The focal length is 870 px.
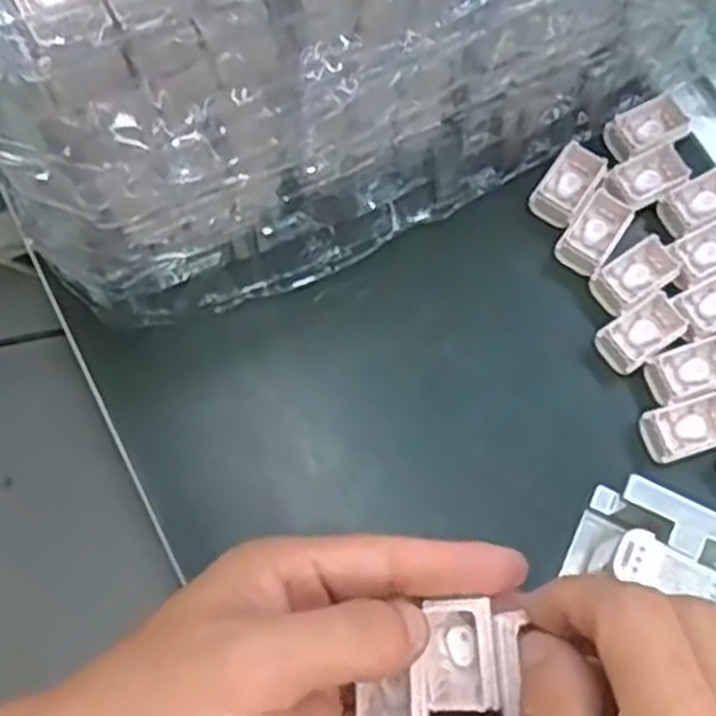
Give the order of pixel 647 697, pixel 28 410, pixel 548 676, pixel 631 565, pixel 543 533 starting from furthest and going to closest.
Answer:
pixel 28 410
pixel 543 533
pixel 631 565
pixel 548 676
pixel 647 697

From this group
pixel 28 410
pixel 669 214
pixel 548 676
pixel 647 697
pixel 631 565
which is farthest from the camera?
pixel 28 410

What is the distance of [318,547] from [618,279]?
0.630 ft

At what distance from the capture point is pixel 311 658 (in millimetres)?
234

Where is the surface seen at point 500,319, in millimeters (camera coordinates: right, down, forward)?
(62, -17, 380)

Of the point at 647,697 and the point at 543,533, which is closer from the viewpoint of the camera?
the point at 647,697

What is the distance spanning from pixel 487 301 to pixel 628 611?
0.184 meters

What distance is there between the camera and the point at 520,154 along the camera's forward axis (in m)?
0.396

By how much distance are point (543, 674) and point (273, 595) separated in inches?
3.18

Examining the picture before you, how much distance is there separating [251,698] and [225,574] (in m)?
0.042

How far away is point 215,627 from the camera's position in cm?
23.5

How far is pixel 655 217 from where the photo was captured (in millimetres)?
395

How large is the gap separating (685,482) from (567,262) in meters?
0.106

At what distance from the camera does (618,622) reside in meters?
0.221

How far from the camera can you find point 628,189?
15.41 inches

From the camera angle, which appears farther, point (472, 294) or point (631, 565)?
point (472, 294)

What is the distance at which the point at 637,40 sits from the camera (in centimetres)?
37.5

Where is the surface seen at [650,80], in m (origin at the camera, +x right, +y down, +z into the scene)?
(0.136, -0.129, 0.406)

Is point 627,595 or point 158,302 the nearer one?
point 627,595

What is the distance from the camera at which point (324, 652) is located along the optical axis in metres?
0.236

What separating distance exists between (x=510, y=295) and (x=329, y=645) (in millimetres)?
195

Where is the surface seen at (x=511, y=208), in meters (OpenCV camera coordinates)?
(0.069, -0.067, 0.393)

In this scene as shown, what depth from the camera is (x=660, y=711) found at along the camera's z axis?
0.204 meters
